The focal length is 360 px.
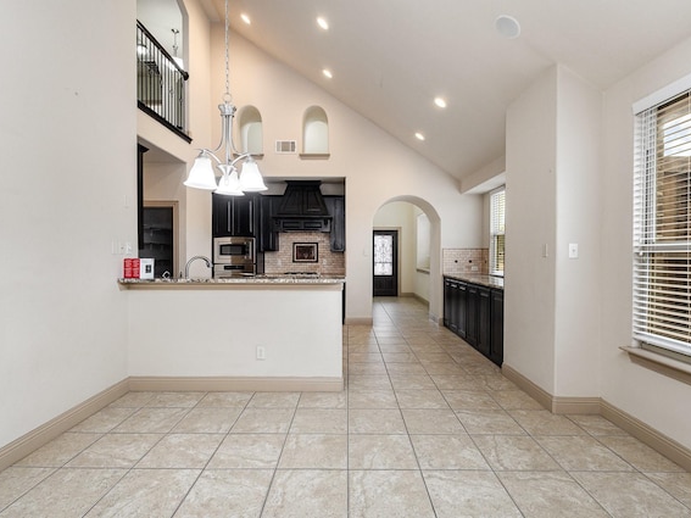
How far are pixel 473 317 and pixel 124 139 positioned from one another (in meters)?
4.53

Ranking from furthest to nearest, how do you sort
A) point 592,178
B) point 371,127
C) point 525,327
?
point 371,127 → point 525,327 → point 592,178

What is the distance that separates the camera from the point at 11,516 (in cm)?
173

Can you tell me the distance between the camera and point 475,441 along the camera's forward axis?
95.9 inches

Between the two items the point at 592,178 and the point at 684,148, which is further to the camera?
the point at 592,178

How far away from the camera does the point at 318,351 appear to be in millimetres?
3335

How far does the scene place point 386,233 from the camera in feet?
35.6

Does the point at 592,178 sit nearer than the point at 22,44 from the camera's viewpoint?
No

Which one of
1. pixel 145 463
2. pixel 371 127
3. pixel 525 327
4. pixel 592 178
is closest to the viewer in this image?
pixel 145 463

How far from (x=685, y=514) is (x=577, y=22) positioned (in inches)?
114

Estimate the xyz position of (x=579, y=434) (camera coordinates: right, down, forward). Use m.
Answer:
(1.65, 1.24, 2.55)

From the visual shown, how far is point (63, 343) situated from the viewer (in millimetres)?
2596

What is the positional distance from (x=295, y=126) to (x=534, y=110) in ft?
13.7

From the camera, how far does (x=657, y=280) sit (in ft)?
8.14

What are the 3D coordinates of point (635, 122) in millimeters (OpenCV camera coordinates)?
(2039, -959, 2548)

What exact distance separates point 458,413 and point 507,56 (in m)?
2.99

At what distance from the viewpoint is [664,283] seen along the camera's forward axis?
241 centimetres

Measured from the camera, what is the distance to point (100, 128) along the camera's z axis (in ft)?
9.78

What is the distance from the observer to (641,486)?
1.97 metres

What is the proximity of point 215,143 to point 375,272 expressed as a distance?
20.1ft

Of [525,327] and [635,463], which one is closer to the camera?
[635,463]

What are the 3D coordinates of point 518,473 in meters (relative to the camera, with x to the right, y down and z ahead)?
(0.99, 1.23, 2.08)

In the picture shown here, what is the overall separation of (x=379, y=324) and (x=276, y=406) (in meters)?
3.74
